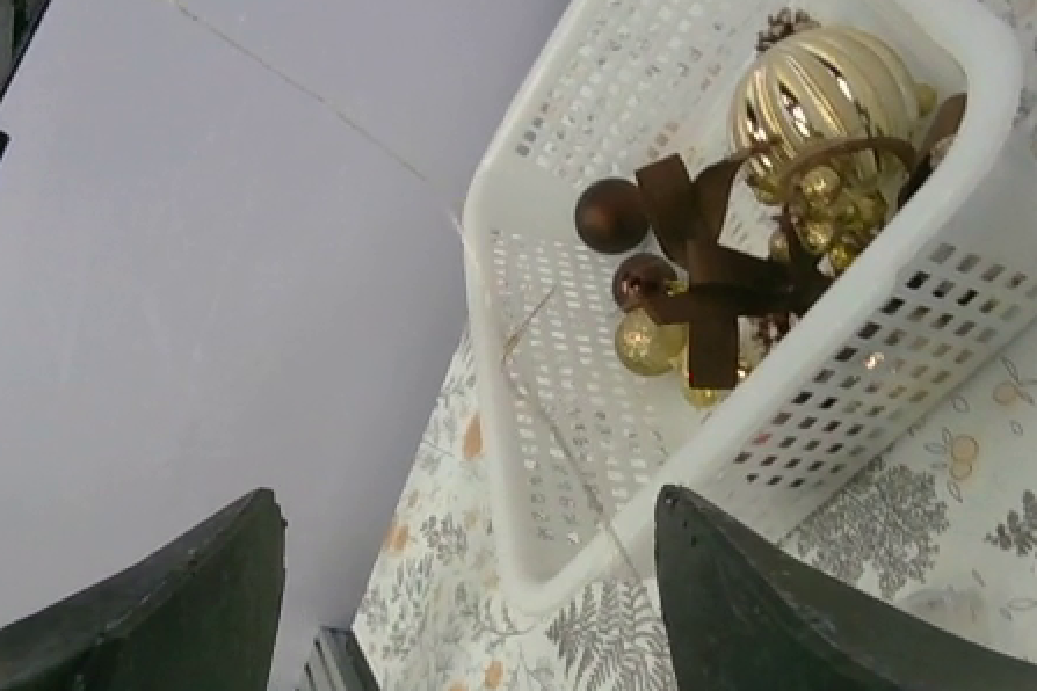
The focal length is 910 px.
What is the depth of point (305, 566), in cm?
93.1
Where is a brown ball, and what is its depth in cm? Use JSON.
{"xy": [613, 221], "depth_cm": 55.0}
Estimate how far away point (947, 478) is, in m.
0.328
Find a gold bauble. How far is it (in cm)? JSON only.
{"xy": [648, 346], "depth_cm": 47.7}
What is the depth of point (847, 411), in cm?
31.7
